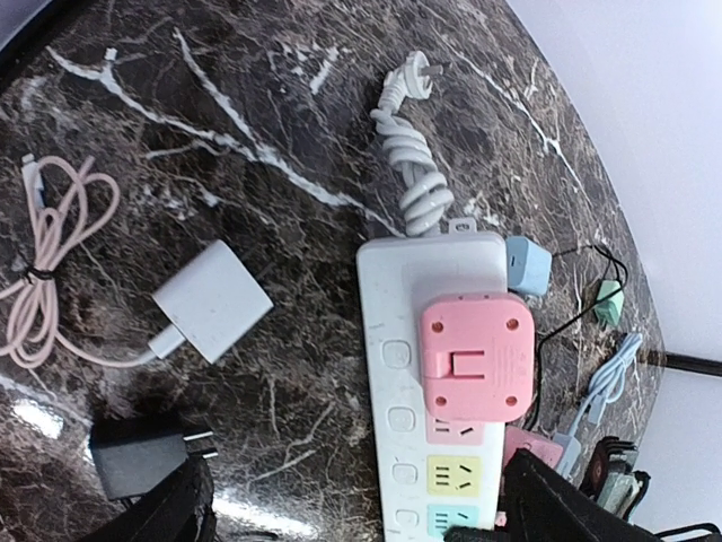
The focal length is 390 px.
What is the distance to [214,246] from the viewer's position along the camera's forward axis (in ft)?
0.557

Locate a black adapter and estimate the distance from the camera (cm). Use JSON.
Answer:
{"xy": [141, 457], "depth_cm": 14.9}

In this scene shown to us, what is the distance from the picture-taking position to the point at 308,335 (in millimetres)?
221

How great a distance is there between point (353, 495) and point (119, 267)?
212 millimetres

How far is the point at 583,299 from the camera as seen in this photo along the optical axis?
1.323 feet

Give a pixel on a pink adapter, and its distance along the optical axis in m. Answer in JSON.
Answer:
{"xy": [474, 356], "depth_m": 0.177}

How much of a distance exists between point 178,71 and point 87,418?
0.615 feet

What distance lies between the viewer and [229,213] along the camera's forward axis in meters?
0.195

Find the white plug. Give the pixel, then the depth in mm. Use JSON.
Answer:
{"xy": [212, 300], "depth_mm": 166}

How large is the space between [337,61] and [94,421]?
252 millimetres

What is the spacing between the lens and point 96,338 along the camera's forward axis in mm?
161

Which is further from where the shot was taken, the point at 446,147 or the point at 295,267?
the point at 446,147

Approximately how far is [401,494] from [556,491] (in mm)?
187

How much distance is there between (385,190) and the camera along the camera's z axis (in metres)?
0.244

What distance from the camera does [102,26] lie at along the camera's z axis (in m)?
0.147

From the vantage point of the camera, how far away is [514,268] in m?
0.293

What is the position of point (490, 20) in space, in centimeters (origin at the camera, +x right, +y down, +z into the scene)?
(13.3, -24.0, 30.0)

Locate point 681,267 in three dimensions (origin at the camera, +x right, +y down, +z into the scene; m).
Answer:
(0.581, -0.009, 0.507)

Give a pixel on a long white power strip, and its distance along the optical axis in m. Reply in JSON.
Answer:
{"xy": [397, 305], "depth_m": 0.200}

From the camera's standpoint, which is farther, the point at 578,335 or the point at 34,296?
the point at 578,335
